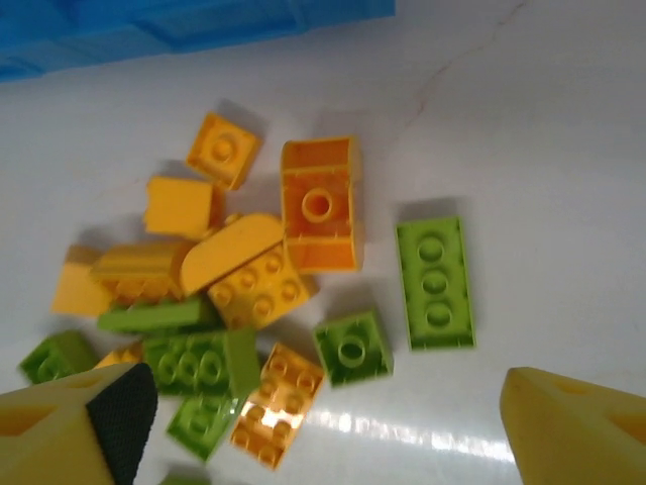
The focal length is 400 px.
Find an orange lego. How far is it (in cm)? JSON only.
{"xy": [223, 152], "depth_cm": 21.5}
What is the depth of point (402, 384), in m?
0.210
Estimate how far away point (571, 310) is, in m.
0.189
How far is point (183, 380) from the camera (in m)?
0.204
